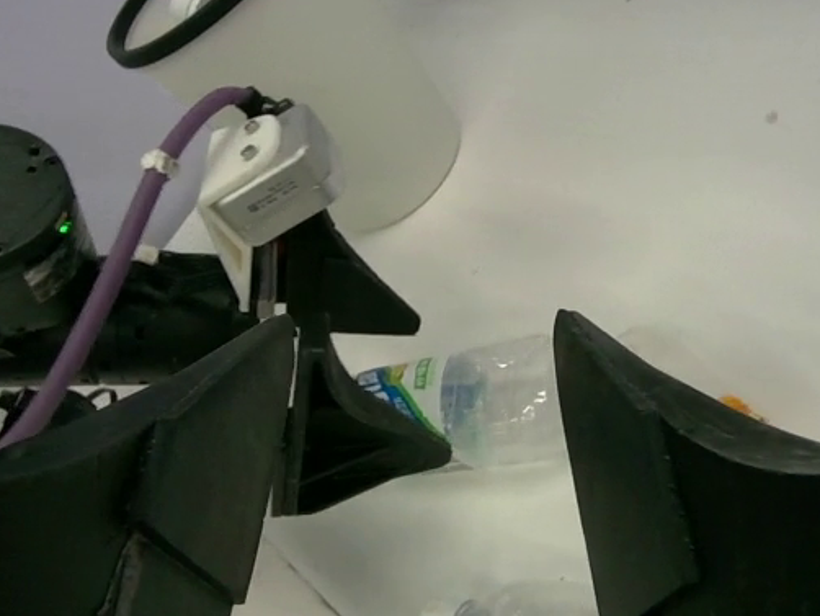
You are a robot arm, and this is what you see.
the bottle @ x=487, y=399 separation from fingertips = 226 mm
